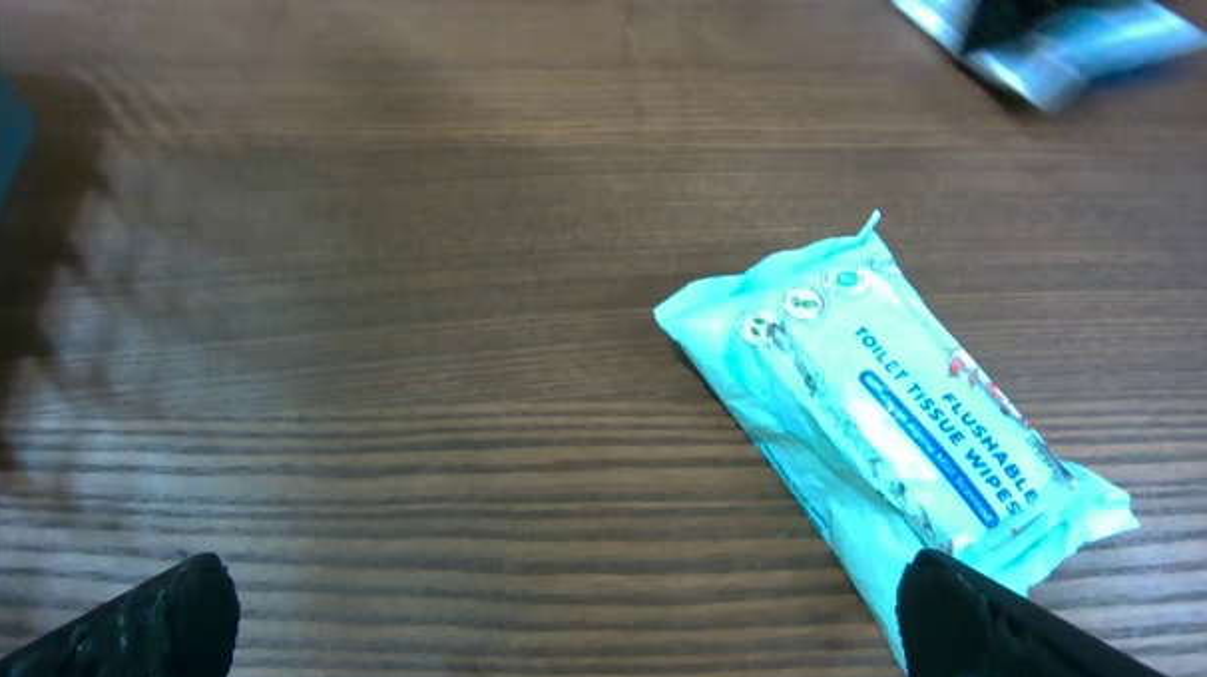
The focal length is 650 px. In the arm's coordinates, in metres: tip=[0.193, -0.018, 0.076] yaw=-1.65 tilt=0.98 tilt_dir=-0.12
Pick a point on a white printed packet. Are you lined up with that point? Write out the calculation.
White printed packet: at (917, 466)
Going straight down, the gripper lands at: (544, 653)
Error right in the picture ≈ 0.097 m
Error up in the picture ≈ 0.043 m
Picture right, in the arm's axes = (cos(yaw), sin(yaw)) = (cos(-1.65), sin(-1.65)) = (-0.079, -0.997)
Picture up, in the arm's axes = (-sin(yaw), cos(yaw)) = (0.997, -0.079)
Move = error right · picture right + error up · picture up = 0.097 · (-0.079, -0.997) + 0.043 · (0.997, -0.079) = (0.035, -0.100) m
New position = tip + move = (0.193, -0.018) + (0.035, -0.100) = (0.228, -0.118) m
Length of the move = √(0.035² + (-0.100)²) = 0.106 m
Lined up (within 0.02 m)? 0.106 ≥ 0.02, so no
